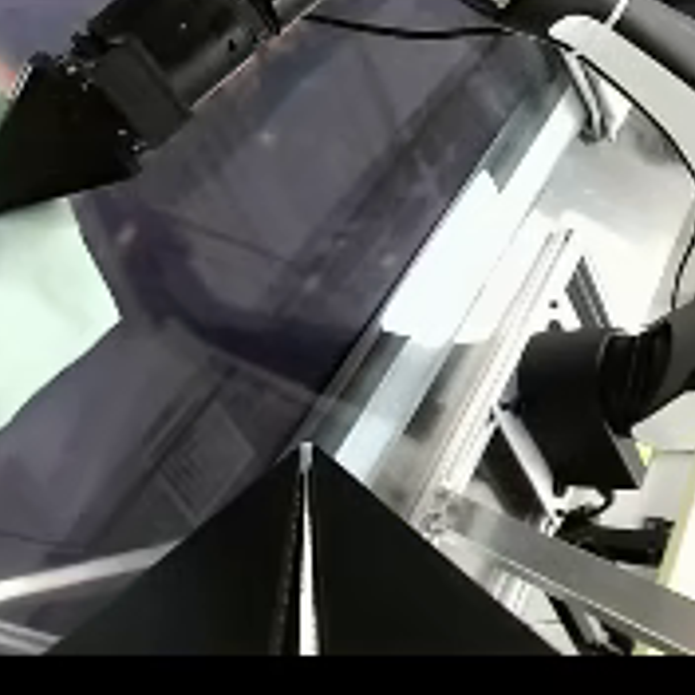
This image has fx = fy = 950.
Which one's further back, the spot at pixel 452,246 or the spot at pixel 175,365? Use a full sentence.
Ranking the spot at pixel 452,246 and the spot at pixel 175,365 by depth, the farther comes out as the spot at pixel 452,246.
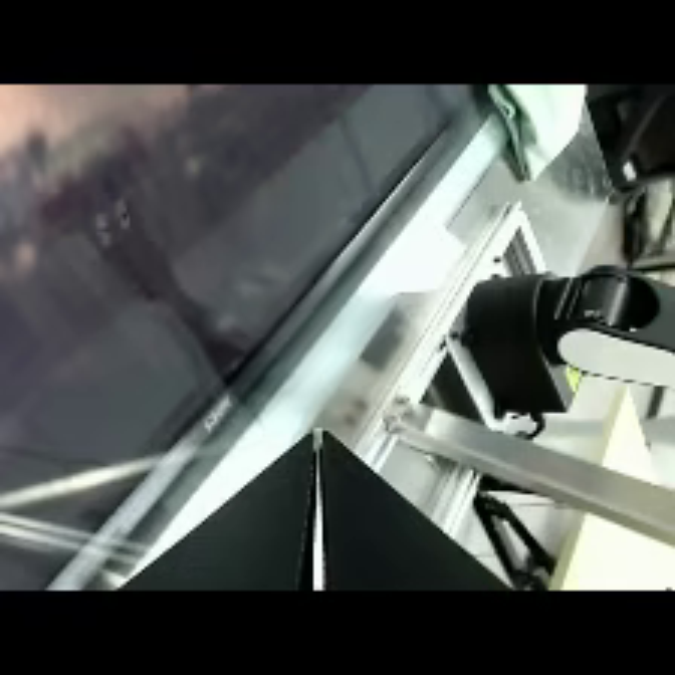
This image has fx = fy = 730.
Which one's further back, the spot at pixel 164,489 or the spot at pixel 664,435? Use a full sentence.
Ranking the spot at pixel 164,489 and the spot at pixel 664,435 by depth, the farther comes out as the spot at pixel 664,435.
